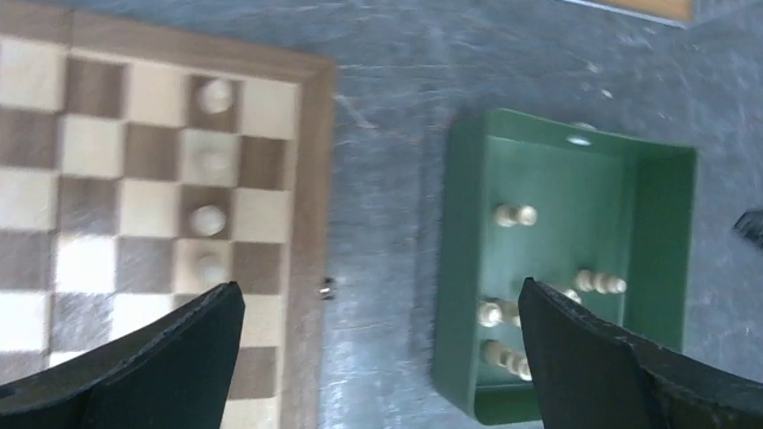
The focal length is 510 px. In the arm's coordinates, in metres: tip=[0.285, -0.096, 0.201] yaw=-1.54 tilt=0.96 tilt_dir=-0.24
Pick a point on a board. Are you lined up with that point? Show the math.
Board: at (52, 119)
Going straight down, the gripper lands at: (283, 265)
Error right in the picture ≈ -0.119 m
Error up in the picture ≈ 0.077 m
Picture right, in the arm's axes = (cos(yaw), sin(yaw)) = (cos(-1.54), sin(-1.54)) = (0.031, -1.000)
Picture up, in the arm's axes = (-sin(yaw), cos(yaw)) = (1.000, 0.031)
Move = error right × picture right + error up × picture up = -0.119 × (0.031, -1.000) + 0.077 × (1.000, 0.031) = (0.073, 0.121) m
Target = tip + move = (0.285, -0.096) + (0.073, 0.121) = (0.358, 0.025) m
Length of the move = √(0.073² + 0.121²) = 0.141 m
Lined up (within 0.02 m)? 0.141 ≥ 0.02, so no
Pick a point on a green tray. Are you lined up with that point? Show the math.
Green tray: at (603, 181)
Going straight down, the gripper lands at: (283, 265)
Error right in the picture ≈ 0.268 m
Error up in the picture ≈ 0.064 m
Picture right, in the arm's axes = (cos(yaw), sin(yaw)) = (cos(-1.54), sin(-1.54)) = (0.031, -1.000)
Picture up, in the arm's axes = (-sin(yaw), cos(yaw)) = (1.000, 0.031)
Move = error right × picture right + error up × picture up = 0.268 × (0.031, -1.000) + 0.064 × (1.000, 0.031) = (0.072, -0.266) m
Target = tip + move = (0.285, -0.096) + (0.072, -0.266) = (0.357, -0.362) m
Length of the move = √(0.072² + (-0.266)²) = 0.276 m
Lined up (within 0.02 m)? 0.276 ≥ 0.02, so no
